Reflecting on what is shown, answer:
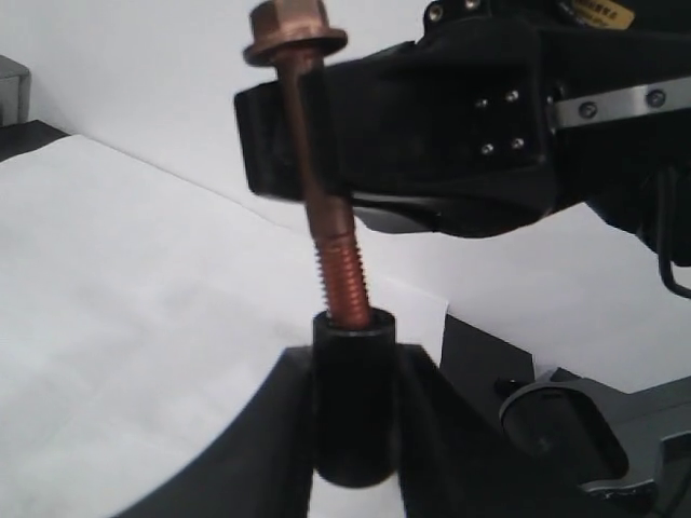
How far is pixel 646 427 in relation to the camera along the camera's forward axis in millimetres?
352

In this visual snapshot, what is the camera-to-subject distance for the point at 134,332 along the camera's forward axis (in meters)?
0.51

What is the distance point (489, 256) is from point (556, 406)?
30.7 centimetres

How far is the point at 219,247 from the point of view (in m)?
0.66

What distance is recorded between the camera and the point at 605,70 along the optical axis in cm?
13.9

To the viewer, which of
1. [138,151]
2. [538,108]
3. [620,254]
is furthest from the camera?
[138,151]

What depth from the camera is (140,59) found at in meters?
0.68

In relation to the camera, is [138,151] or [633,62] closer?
[633,62]

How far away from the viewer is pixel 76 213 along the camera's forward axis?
620 mm

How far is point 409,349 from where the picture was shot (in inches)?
4.37

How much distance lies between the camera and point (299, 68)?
110 mm

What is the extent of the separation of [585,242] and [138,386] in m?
0.51

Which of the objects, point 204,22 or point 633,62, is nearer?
point 633,62

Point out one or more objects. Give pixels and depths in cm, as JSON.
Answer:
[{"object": "bolt", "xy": [314, 194], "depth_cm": 10.7}, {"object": "sleeve", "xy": [355, 394], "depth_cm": 10.3}]

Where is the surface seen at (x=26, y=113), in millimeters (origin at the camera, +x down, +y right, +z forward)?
(-175, -458, 771)

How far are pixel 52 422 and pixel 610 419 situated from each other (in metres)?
0.41

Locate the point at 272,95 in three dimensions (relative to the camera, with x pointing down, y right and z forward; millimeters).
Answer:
(-30, -16, 114)

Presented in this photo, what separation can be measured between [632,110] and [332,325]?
0.10 m
